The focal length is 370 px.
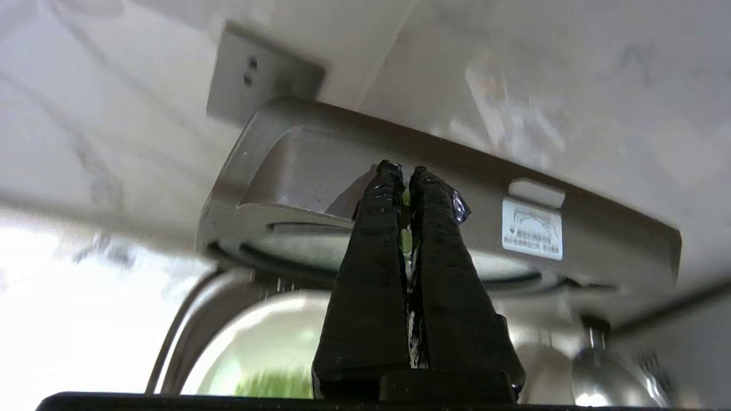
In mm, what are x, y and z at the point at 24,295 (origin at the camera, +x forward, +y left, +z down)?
(439, 405, 105)

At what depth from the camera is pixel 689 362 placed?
0.612m

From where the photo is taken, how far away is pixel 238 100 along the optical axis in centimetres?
33.9

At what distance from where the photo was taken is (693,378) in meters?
0.600

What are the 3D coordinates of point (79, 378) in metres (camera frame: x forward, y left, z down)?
(0.417, 0.324, 0.194)

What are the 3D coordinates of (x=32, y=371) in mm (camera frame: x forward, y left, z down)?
(406, 365, 180)

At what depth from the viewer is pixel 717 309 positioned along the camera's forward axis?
0.596 metres

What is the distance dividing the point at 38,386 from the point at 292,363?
27.1 centimetres

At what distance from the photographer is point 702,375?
0.590 meters

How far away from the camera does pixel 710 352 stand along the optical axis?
589 millimetres

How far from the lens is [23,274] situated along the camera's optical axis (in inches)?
17.74

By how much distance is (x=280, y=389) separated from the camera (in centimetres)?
42.6

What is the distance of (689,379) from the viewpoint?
604 mm
